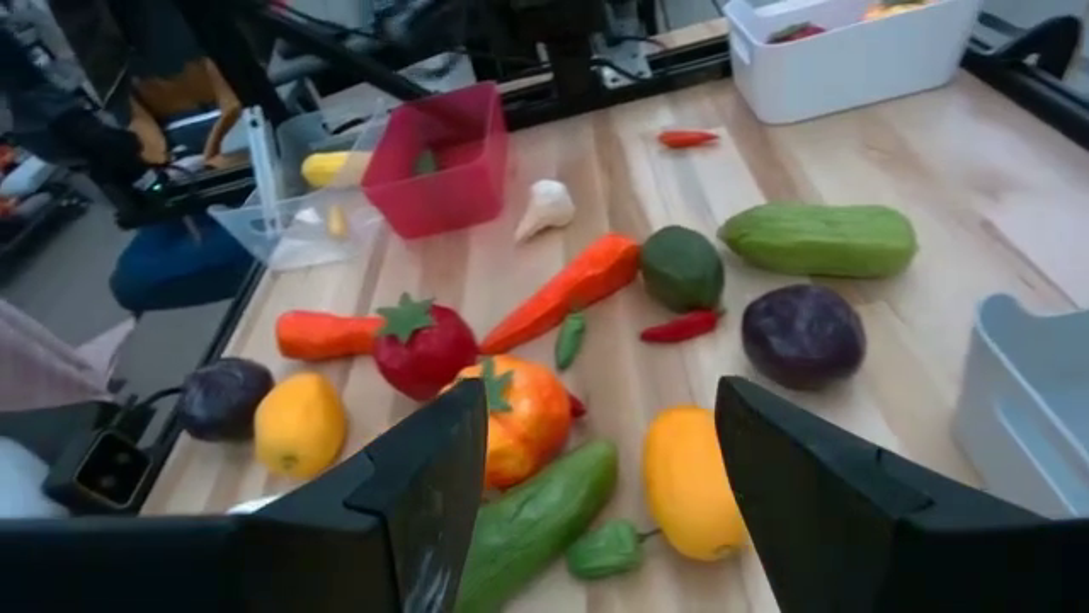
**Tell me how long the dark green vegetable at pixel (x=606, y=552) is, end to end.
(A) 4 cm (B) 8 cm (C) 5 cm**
(A) 4 cm

